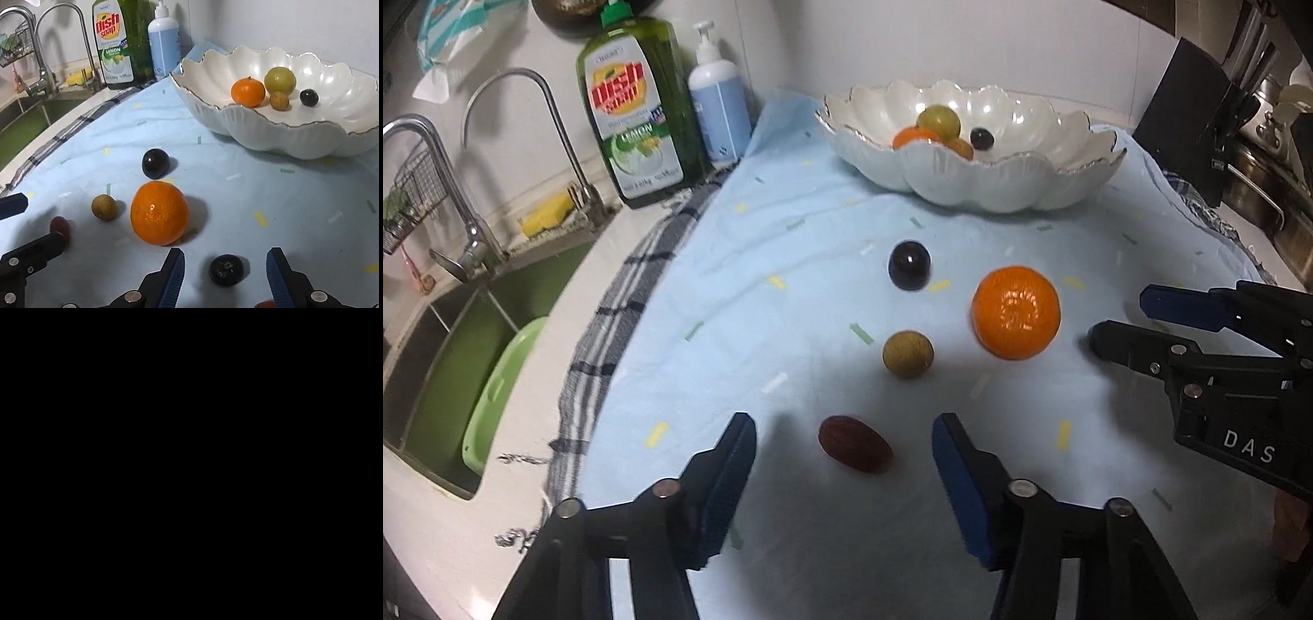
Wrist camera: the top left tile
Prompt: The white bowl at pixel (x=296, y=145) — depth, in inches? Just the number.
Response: 7

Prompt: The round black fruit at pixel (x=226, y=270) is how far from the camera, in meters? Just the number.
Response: 0.12

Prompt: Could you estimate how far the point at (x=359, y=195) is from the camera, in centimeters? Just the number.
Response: 16

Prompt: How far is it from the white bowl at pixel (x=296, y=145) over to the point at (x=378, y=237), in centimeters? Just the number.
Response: 10

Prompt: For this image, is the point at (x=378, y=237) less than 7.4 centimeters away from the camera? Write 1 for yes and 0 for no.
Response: 0

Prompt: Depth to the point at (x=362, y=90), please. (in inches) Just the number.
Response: 10

